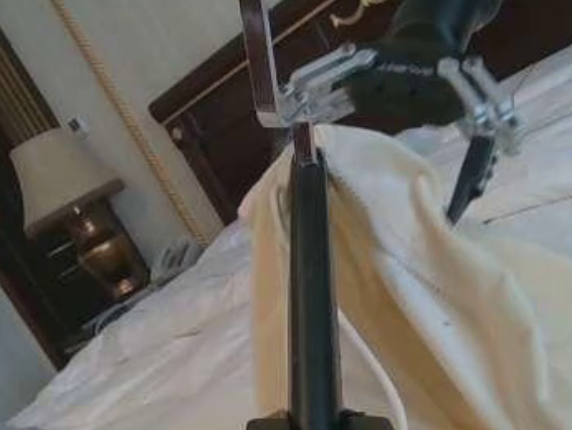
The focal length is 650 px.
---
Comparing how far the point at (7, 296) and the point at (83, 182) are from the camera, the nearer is the point at (83, 182).
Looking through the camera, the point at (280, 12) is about 2.07 m away.
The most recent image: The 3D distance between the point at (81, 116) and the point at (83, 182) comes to 0.39 m.
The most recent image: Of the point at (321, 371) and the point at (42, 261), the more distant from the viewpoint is the point at (42, 261).
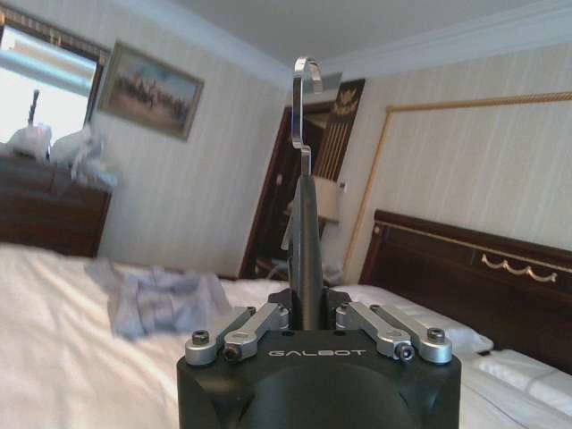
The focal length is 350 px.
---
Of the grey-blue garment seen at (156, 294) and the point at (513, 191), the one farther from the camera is the point at (513, 191).
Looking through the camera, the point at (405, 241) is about 2.34 m away.
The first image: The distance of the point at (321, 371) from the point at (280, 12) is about 1.97 m.
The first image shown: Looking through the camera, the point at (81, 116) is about 2.76 m away.
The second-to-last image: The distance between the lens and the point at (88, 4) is 2.51 m.
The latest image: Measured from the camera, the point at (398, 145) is 2.61 m away.
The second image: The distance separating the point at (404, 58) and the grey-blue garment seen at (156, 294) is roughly 2.57 m.
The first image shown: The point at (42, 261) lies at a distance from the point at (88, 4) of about 1.67 m.
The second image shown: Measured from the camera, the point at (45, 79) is 2.73 m away.
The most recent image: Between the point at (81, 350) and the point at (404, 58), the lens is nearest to the point at (81, 350).
